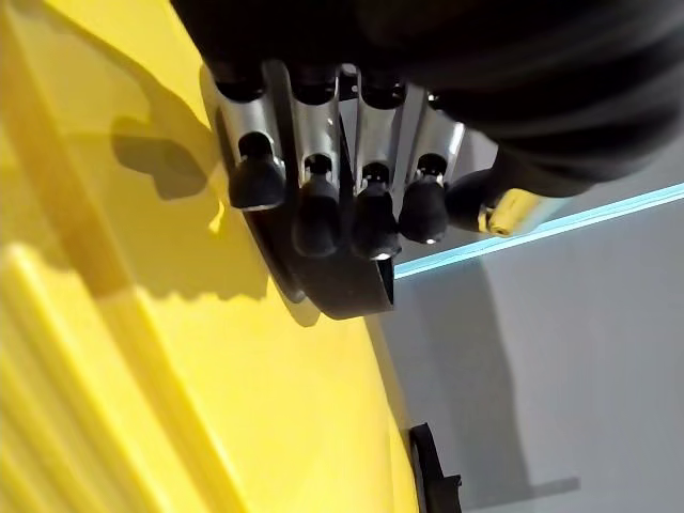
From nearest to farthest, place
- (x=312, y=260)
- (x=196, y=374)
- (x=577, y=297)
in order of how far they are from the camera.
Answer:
(x=196, y=374) < (x=312, y=260) < (x=577, y=297)

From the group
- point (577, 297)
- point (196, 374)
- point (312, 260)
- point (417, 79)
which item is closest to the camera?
point (417, 79)

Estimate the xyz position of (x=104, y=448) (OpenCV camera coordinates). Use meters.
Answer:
(-0.049, 0.035, 0.068)

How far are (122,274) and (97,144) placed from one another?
1.28 inches

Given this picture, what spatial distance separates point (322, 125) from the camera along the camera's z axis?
0.324 ft

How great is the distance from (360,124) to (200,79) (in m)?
0.091

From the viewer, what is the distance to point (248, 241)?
0.486 ft

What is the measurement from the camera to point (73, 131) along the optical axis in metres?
0.076

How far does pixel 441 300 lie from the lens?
2.621 feet

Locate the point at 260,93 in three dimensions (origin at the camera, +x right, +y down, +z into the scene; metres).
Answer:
(-0.023, -0.047, 0.087)

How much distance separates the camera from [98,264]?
7.3 centimetres

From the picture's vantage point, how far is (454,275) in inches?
31.16

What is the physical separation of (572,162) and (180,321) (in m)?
0.101

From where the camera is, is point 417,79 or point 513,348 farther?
point 513,348

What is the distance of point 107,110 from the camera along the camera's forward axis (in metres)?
0.089

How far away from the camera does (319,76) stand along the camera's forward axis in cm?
8.6

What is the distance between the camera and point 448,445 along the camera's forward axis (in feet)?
2.862

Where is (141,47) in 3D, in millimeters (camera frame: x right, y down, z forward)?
(-70, -77, 113)

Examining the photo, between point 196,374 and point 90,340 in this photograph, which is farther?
point 196,374

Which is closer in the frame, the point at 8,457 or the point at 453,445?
the point at 8,457

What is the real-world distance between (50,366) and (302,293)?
11.8 centimetres

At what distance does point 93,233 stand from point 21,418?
0.038 meters

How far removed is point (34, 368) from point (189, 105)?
0.366 ft
